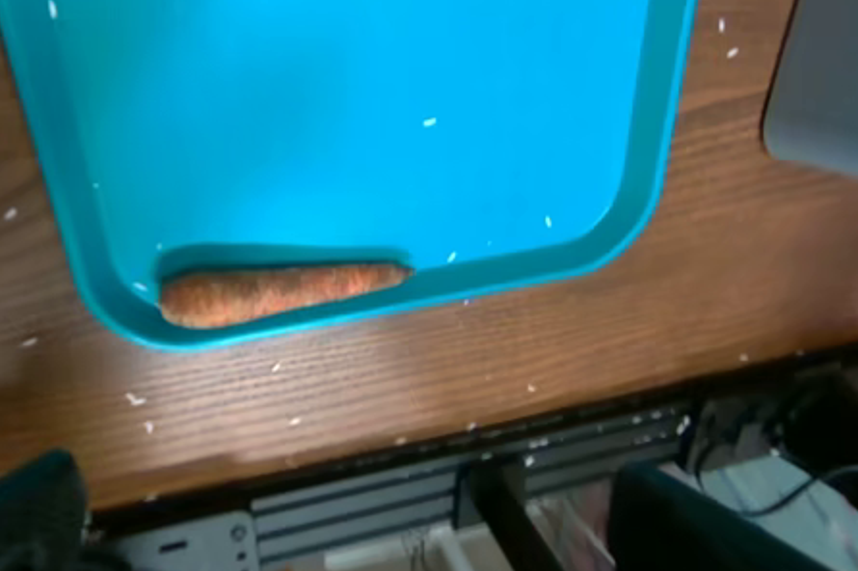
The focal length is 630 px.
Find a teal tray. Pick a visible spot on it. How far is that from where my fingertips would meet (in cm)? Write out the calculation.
Where the fingertips would meet: pixel (342, 484), depth ≈ 9.5 cm
Teal tray: pixel (367, 85), depth ≈ 28.7 cm
Forward = object depth − fingertip depth = 28.7 − 9.5 = 19.2 cm
Right of the fingertips ≈ 1.0 cm
Down from the fingertips ≈ -11.4 cm
Distance = √(forward² + right² + down²) = √(19.2² + 1.0² + (-11.4)²) = 22.4 cm
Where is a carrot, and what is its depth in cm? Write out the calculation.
Location: (207, 299)
Edges: (160, 303), (378, 290)
Size in pixels = √((378 − 160)² + (303 − 290)²) = 218 px
True size ≈ 10.5 cm
Depth = focal length × true size / size in pixels = 630 × 10.5 / 218 = 30.3 cm
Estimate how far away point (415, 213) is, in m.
0.322
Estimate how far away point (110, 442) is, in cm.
33.5
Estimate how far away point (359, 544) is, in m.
0.401
